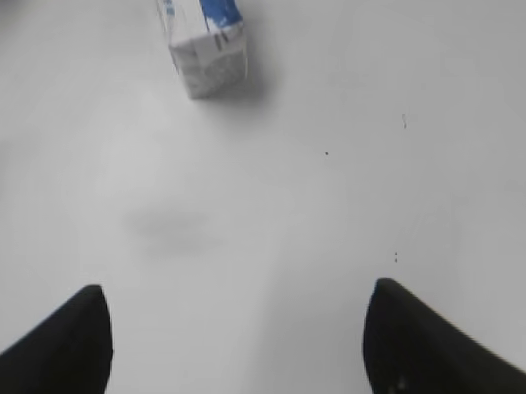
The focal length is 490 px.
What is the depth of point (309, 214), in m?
0.32
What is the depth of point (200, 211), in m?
0.32
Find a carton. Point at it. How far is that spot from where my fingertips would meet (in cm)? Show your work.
Where the fingertips would meet: at (239, 323), depth ≈ 12.1 cm
Carton: at (207, 40), depth ≈ 21.9 cm
Forward = object depth − fingertip depth = 21.9 − 12.1 = 9.8 cm
Right of the fingertips ≈ -1.6 cm
Down from the fingertips ≈ -10.6 cm
Distance = √(forward² + right² + down²) = √(9.8² + (-1.6)² + (-10.6)²) = 14.5 cm
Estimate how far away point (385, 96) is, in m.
0.32
